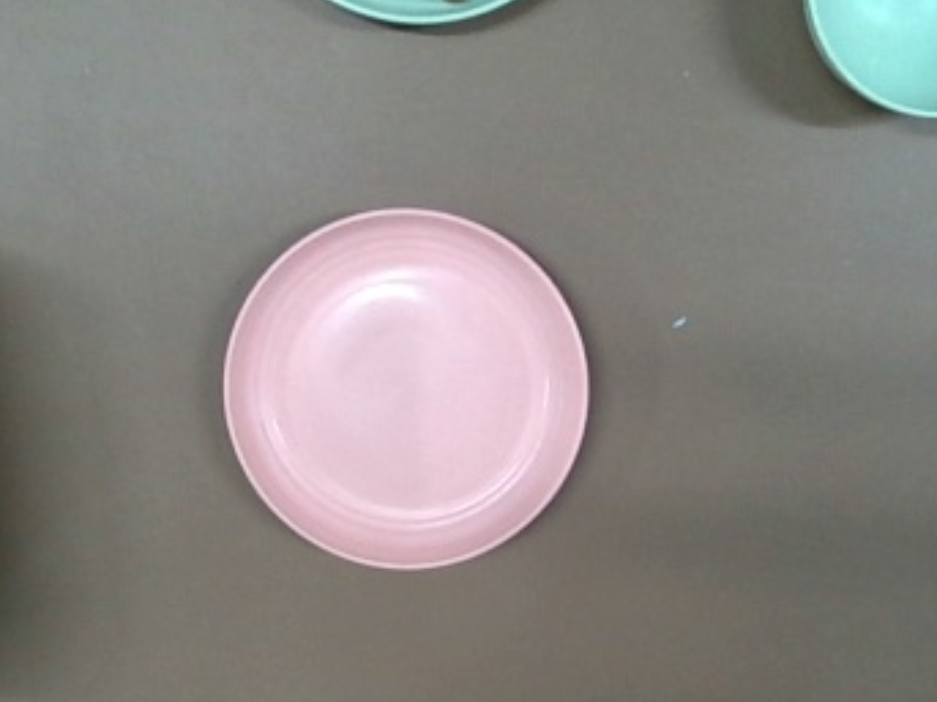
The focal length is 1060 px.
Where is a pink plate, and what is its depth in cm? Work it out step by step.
Pixel: (405, 353)
Opposite edges: (225, 389), (585, 389)
Size in pixels = 585 - 225 = 360 px
Actual size ≈ 20.0 cm
Depth = focal length · actual size / size in pixels = 1060 · 20.0 / 360 = 58.9 cm
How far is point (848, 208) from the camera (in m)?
0.571
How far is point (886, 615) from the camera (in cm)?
61.3
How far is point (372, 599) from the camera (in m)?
0.626
